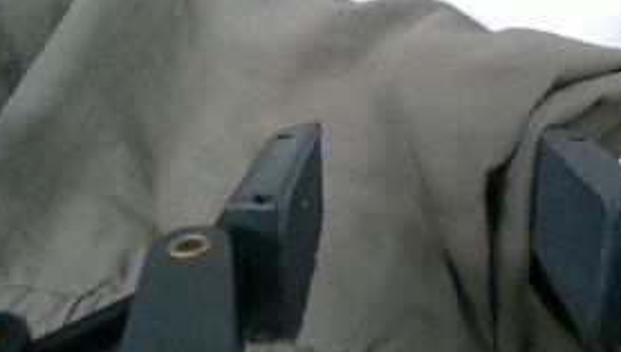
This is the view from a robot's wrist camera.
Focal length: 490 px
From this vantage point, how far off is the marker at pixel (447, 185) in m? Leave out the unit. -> Not in the image
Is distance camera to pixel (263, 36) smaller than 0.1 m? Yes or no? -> No
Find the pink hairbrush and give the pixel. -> Pink hairbrush not found
